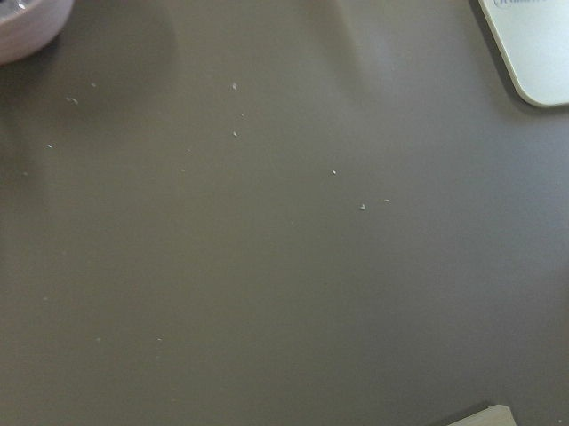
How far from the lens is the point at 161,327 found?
1.185 ft

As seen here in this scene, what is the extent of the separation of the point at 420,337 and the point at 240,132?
266 millimetres

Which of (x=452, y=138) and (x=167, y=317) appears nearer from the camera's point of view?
(x=167, y=317)

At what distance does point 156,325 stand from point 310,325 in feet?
0.448

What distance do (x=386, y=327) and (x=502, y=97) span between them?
0.989 feet

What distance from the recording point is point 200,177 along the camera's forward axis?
15.89 inches

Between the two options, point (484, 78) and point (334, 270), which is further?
point (484, 78)

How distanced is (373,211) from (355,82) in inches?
5.71

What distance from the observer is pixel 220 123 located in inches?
16.59

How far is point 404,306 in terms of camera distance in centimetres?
39.6

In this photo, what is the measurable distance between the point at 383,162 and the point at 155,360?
11.41 inches

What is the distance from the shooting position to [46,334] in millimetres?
347

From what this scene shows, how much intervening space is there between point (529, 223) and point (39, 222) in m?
0.494

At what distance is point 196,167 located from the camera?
1.332 ft

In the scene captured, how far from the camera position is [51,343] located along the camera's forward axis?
0.346 metres

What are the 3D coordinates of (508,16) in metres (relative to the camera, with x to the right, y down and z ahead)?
(0.268, -0.239, 0.492)

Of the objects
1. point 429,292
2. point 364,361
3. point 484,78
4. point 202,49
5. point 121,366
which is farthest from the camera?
point 484,78

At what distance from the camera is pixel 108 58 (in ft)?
1.402

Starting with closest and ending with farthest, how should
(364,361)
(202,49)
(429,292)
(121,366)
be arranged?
1. (121,366)
2. (364,361)
3. (429,292)
4. (202,49)

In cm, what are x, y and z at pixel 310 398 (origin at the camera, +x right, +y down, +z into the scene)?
(2.3, 16.1, 36.1)

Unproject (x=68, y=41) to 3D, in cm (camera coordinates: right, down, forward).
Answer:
(-22.4, -18.1, 42.7)

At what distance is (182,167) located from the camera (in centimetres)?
40.4

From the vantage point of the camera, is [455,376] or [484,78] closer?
[455,376]
